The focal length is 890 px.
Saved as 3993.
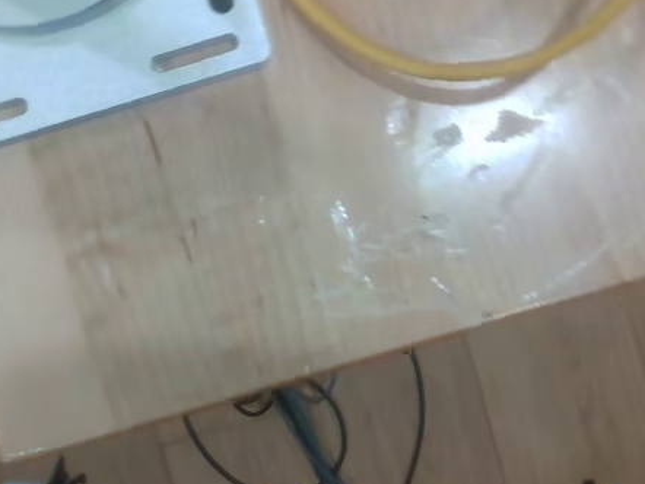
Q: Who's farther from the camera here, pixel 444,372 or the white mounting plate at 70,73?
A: pixel 444,372
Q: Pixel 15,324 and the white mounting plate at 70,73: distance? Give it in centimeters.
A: 9.0
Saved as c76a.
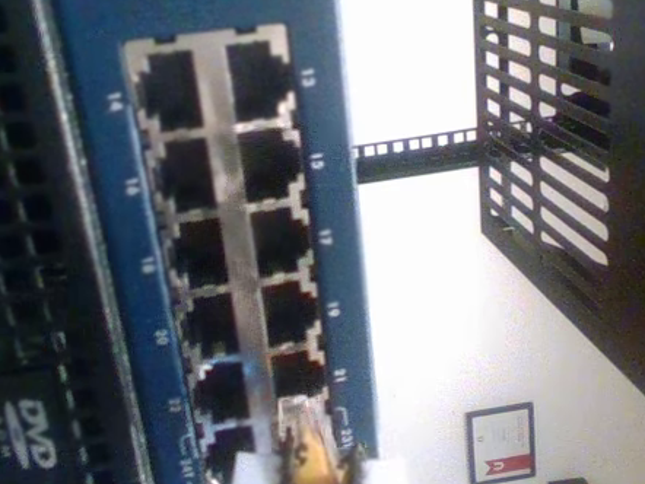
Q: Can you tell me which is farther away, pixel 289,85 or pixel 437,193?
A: pixel 437,193
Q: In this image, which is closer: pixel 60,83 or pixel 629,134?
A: pixel 60,83
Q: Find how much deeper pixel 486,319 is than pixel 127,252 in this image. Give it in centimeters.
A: 422.8
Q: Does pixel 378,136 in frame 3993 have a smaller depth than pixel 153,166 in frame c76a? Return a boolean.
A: false
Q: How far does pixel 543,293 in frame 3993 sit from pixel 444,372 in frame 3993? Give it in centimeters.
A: 77.3
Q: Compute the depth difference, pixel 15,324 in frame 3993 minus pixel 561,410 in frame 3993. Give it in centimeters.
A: -76.8
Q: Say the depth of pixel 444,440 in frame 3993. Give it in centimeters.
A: 107.9
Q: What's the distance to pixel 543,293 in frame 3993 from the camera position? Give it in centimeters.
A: 32.1
